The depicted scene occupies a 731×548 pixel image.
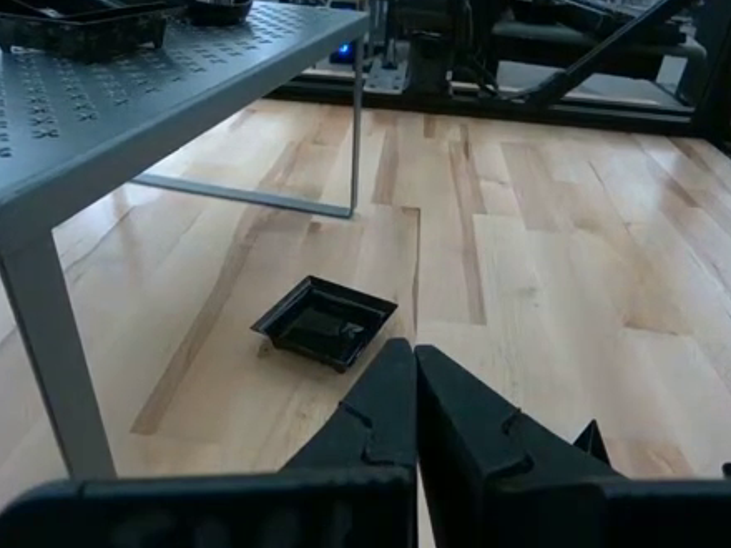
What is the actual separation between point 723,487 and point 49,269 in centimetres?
14.0

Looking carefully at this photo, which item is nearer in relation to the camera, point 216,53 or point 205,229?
point 216,53

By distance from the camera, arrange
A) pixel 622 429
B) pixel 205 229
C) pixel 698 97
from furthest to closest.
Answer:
pixel 698 97
pixel 205 229
pixel 622 429

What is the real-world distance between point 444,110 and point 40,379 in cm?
69.5

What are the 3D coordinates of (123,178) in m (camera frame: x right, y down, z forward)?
(-0.067, -0.027, 0.150)

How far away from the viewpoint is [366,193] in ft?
1.655

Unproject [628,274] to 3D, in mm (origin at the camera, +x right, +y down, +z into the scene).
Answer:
(200, 1, 406)

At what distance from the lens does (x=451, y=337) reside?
1.067 feet

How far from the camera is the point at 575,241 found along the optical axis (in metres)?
0.446

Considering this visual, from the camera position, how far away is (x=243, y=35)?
274 millimetres

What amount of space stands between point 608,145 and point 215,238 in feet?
1.681

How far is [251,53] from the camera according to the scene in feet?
0.793

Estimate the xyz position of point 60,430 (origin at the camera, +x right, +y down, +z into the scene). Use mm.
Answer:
(-84, 43, 148)

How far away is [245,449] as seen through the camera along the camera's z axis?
252mm

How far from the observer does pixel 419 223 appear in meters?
0.457

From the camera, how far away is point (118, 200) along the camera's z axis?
46.3 cm

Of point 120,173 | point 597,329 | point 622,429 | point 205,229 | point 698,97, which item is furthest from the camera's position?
point 698,97

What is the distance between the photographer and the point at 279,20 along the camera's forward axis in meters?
0.322

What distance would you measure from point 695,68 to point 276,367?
0.777 m

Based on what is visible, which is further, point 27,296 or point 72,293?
point 72,293

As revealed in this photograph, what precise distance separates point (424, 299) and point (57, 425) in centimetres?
25.0

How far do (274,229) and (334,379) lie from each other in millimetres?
179

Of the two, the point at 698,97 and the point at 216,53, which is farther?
the point at 698,97
